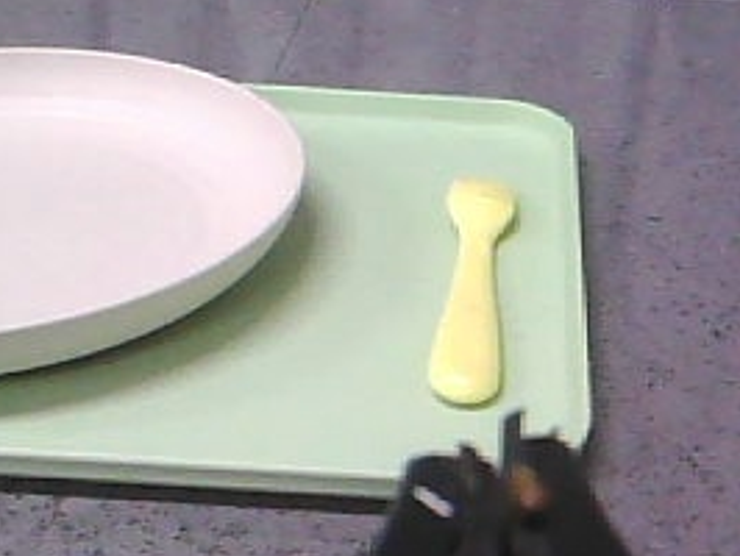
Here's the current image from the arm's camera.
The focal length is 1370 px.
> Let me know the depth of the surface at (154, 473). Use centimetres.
37.0
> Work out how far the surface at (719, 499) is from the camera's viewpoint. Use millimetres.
377
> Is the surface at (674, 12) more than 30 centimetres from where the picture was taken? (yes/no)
yes
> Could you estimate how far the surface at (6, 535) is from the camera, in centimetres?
36.6
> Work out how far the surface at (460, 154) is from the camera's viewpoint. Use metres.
0.565
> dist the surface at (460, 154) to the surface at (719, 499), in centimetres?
22.6
